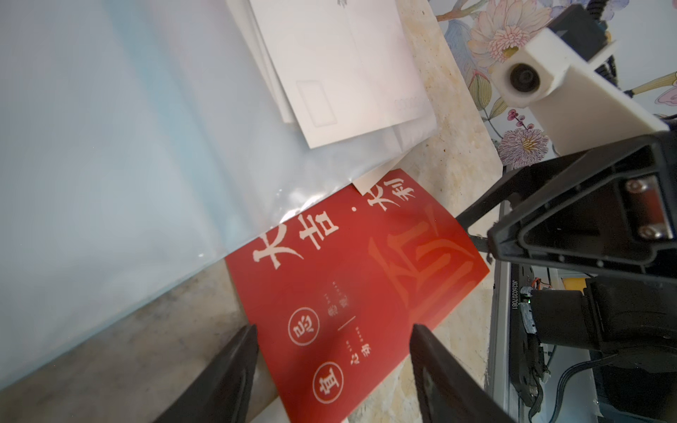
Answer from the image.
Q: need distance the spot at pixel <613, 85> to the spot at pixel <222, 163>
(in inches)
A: Roughly 8.5in
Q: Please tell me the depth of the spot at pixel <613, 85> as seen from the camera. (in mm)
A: Roughly 138mm
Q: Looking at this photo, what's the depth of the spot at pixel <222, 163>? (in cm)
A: Roughly 9.0cm
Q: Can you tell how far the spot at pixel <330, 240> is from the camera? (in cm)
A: Roughly 12.5cm
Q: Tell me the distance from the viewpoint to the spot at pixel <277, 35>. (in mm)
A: Roughly 104mm
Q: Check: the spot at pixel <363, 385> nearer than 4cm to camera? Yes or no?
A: No
